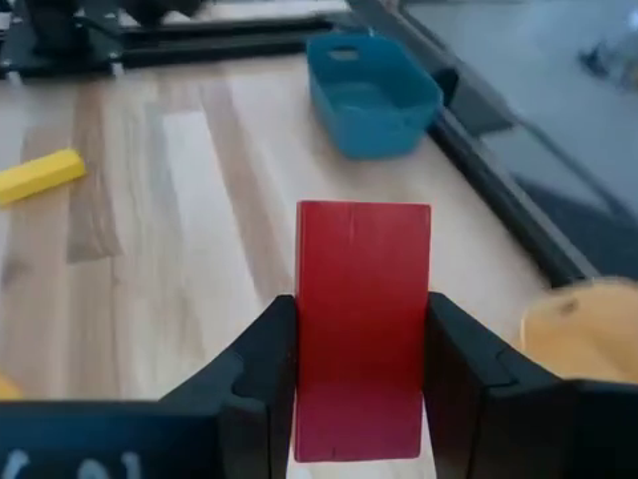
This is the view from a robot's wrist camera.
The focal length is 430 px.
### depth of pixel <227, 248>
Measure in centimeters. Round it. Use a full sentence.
Pixel <227, 248> sits 34 cm from the camera.

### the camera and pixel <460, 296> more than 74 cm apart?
No.

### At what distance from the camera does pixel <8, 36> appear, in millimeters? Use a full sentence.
The camera sees pixel <8, 36> at a depth of 478 mm.

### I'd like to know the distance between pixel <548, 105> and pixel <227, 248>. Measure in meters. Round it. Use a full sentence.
The actual distance between pixel <548, 105> and pixel <227, 248> is close to 2.52 m.

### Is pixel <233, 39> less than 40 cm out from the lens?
No.

